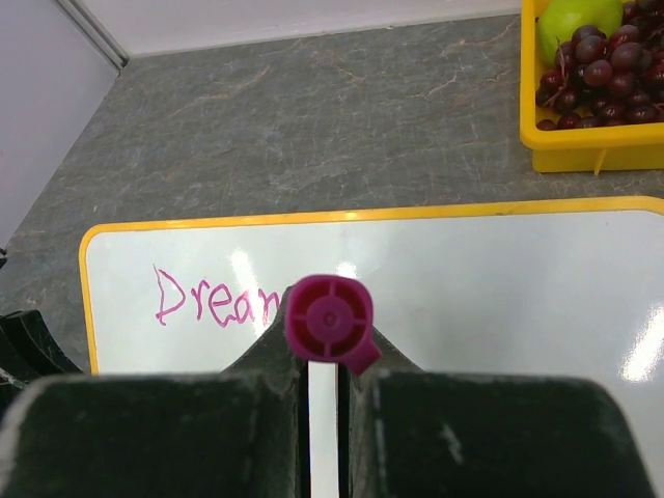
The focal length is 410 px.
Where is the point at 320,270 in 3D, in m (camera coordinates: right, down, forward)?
(-0.005, 0.011, 0.216)

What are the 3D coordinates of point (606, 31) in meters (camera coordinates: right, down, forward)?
(0.253, -0.199, 0.367)

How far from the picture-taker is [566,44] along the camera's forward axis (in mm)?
368

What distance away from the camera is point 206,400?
1.49 inches

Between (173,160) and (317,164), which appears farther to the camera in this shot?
(173,160)

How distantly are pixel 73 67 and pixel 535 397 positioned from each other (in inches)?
36.52

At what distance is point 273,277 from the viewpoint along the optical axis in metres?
0.23

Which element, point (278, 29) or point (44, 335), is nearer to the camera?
point (44, 335)

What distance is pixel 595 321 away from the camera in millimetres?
172

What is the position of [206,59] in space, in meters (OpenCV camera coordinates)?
(-0.205, -0.316, 0.669)

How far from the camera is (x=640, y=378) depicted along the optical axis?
0.550 ft

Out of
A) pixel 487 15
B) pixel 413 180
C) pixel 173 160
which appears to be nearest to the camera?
pixel 413 180

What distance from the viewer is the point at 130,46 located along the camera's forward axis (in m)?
0.78

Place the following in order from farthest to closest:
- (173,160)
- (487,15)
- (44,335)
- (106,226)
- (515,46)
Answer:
1. (173,160)
2. (487,15)
3. (515,46)
4. (44,335)
5. (106,226)

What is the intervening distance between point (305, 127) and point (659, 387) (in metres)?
0.44

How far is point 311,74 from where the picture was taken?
0.56 m

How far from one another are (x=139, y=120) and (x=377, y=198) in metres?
0.45

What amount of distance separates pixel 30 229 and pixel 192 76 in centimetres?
34.7

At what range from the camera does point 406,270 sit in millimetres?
199

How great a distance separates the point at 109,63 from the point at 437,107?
69.1 cm

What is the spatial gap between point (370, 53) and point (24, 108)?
1.931 ft

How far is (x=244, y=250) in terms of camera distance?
9.12 inches

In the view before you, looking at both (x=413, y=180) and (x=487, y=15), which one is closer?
(x=413, y=180)
